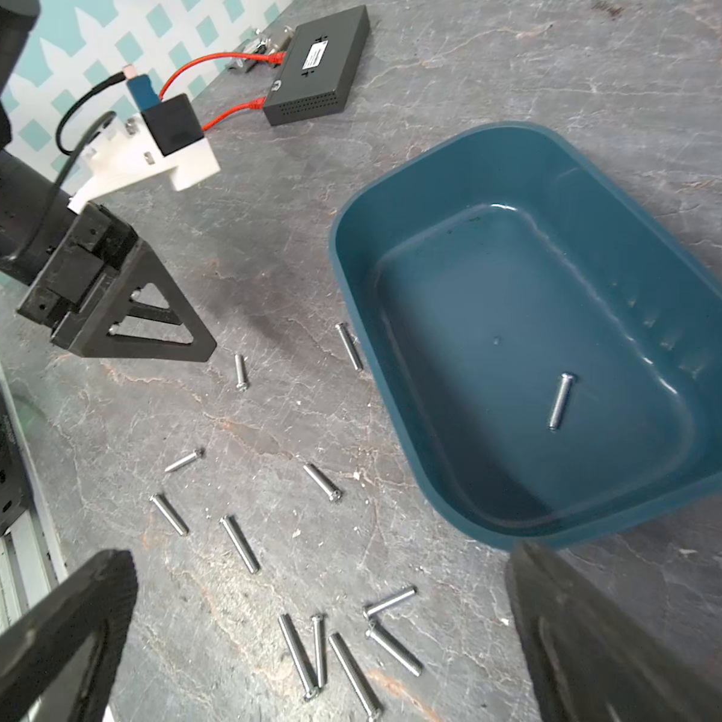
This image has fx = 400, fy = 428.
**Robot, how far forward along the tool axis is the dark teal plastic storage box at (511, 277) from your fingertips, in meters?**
~0.231 m.

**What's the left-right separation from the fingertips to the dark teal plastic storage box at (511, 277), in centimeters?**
14.0 cm to the right.

